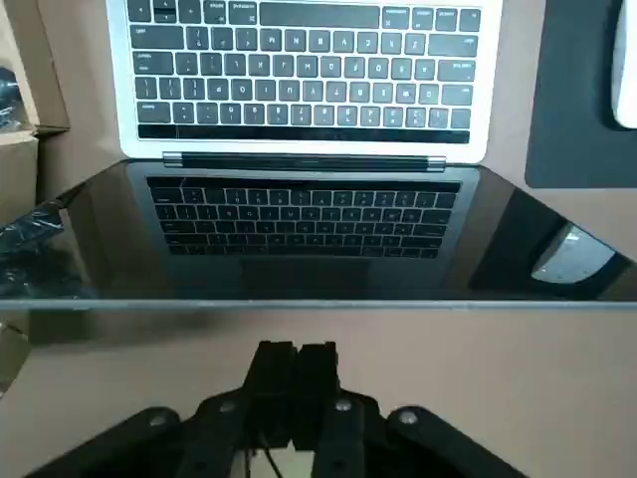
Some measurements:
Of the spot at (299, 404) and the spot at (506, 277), the spot at (506, 277) is lower.
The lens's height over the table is 13 inches.
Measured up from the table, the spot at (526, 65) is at 0 inches.
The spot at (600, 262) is 7 inches above the table.
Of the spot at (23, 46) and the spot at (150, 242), the spot at (23, 46) is lower.
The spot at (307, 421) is 10 inches above the table.
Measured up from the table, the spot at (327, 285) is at 8 inches.
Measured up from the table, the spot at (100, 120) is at 0 inches.
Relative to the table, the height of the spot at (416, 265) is 7 inches.
